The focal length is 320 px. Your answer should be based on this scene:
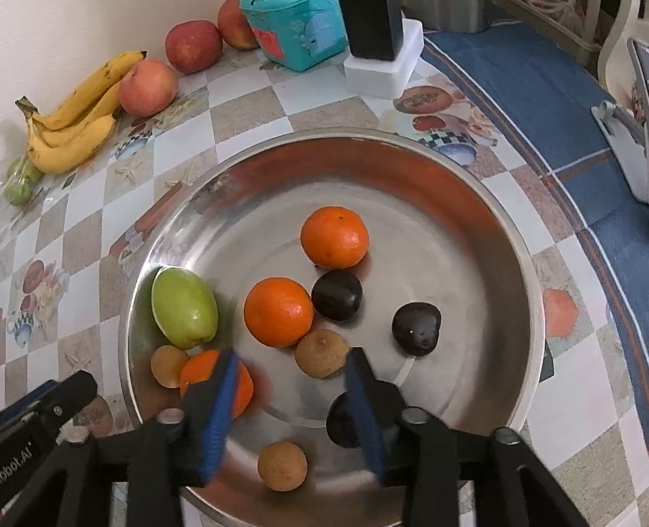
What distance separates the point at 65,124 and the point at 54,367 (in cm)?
32.9

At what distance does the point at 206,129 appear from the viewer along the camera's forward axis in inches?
10.43

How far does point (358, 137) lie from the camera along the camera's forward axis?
18.6cm

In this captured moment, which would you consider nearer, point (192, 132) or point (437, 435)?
point (437, 435)

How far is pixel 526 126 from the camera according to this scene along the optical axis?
0.677ft

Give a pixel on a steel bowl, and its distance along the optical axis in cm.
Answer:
(489, 250), 15.5 cm

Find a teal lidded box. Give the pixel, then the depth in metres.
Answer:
(293, 23), 0.225 metres

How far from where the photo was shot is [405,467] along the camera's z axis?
6.3 centimetres

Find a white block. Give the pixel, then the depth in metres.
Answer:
[381,77], 0.223 metres

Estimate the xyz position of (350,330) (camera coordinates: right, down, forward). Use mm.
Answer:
(15, 37, 173)

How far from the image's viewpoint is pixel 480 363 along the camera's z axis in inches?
5.78

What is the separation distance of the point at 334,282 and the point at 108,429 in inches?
7.62

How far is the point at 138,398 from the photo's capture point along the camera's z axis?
146 millimetres

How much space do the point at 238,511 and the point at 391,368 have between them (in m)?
0.11

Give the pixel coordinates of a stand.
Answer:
[625,149]

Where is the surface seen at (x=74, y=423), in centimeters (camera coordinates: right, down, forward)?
(-19.9, 13.0, 17.5)

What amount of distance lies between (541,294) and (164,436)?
6.30 inches

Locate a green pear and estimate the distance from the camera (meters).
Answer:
[183, 307], 0.160 meters

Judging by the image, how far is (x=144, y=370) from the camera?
16.0cm

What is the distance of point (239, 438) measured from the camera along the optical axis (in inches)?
6.17

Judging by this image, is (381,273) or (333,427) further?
(381,273)

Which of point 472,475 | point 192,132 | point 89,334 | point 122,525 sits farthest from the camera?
point 192,132
